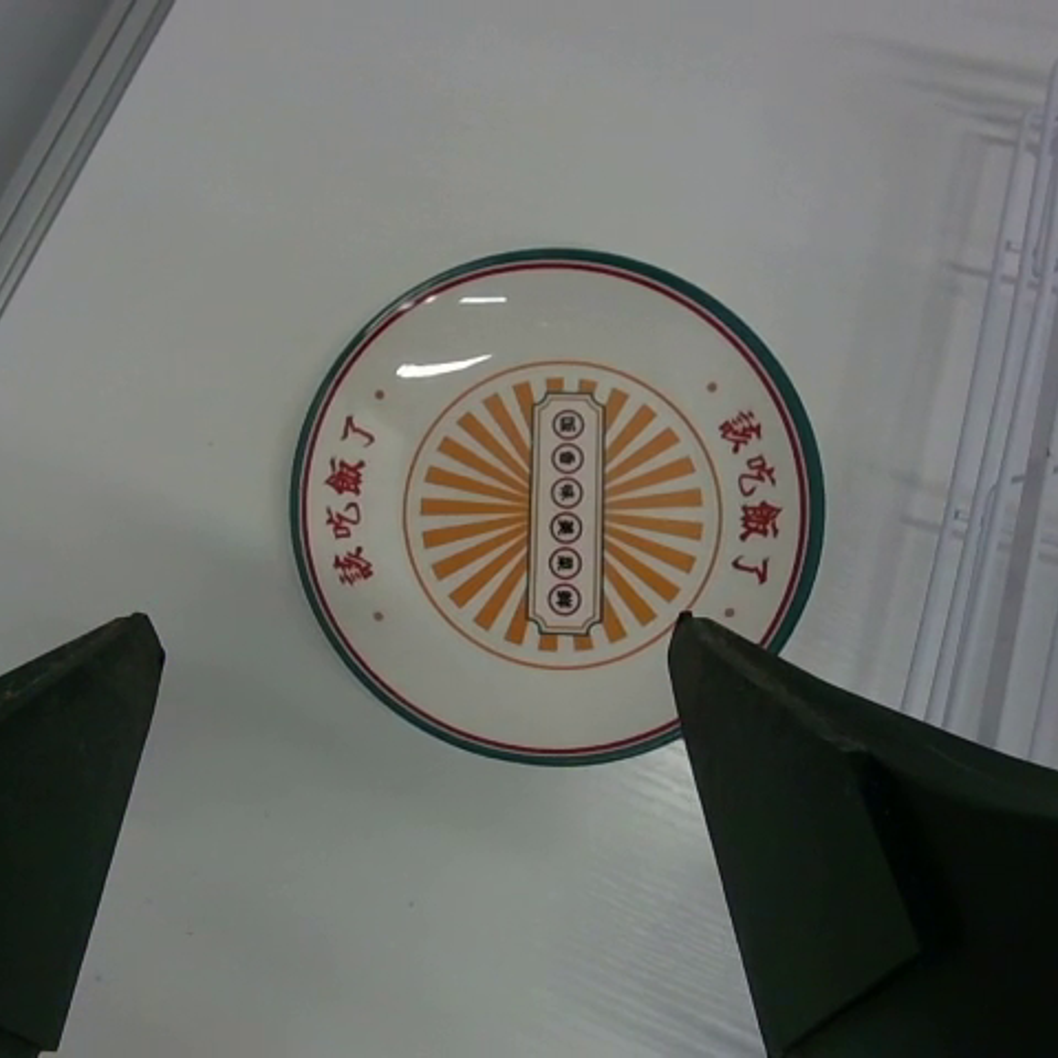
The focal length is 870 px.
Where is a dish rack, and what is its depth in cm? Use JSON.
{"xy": [1030, 638], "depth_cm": 32.4}
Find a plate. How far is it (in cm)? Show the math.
Position in the image: (556, 457)
Edges: (357, 673), (749, 331)
Size in the image = √((749 − 357)² + (673 − 331)²) = 520 px
Real size ≈ 20.1 cm
Depth = focal length × real size / size in the image = 870 × 20.1 / 520 = 33.6 cm
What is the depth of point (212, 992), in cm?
32.2
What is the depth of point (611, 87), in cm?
38.6
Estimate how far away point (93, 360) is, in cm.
38.1
